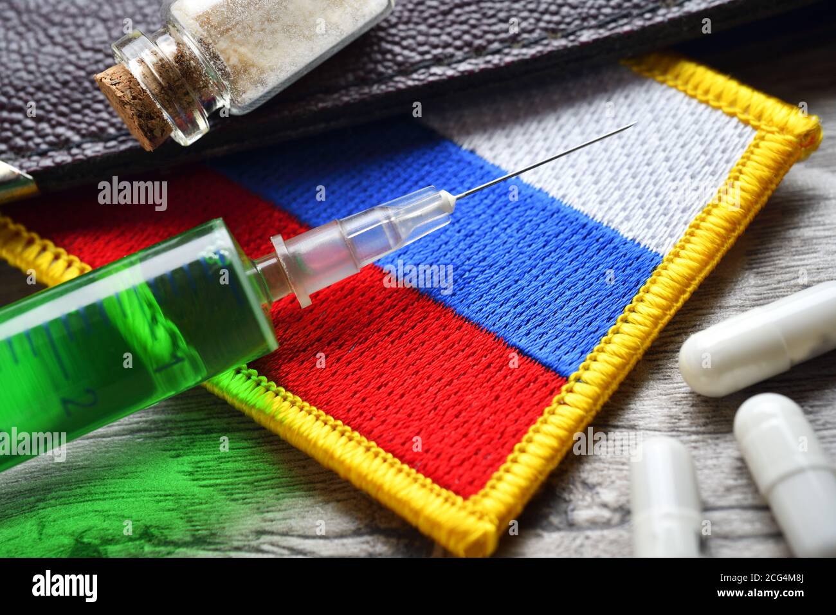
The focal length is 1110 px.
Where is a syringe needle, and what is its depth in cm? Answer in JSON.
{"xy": [542, 162], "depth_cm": 14.4}
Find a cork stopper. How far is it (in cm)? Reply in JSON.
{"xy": [134, 106], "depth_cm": 14.3}
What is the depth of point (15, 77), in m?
0.158
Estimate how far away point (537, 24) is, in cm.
16.0
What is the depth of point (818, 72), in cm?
16.9
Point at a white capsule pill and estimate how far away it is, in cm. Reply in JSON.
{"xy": [665, 500], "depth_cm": 12.7}
